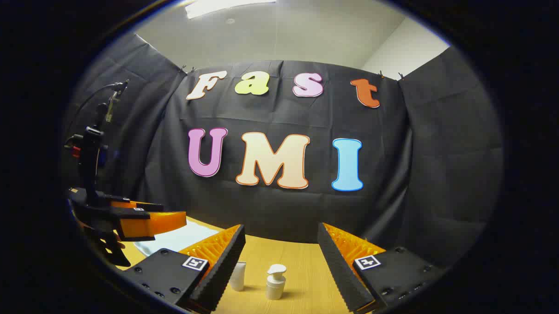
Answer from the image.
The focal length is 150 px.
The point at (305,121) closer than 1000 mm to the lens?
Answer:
yes
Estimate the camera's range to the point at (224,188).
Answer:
73.4 cm
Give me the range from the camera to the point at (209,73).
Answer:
109.2 cm
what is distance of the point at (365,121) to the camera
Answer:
72.2 cm
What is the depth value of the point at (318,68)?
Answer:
97.3 cm
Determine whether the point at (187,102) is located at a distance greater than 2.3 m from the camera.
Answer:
no
